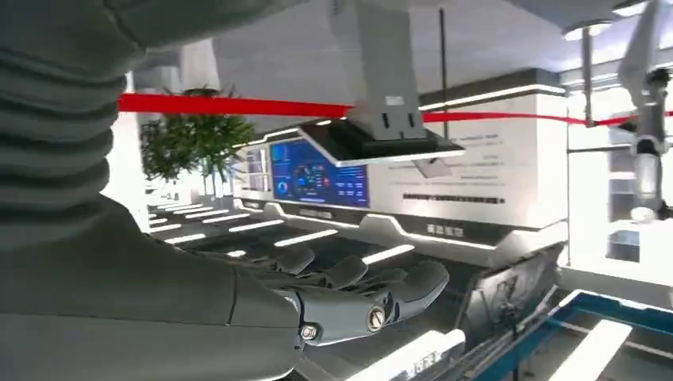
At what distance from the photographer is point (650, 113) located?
1358 mm
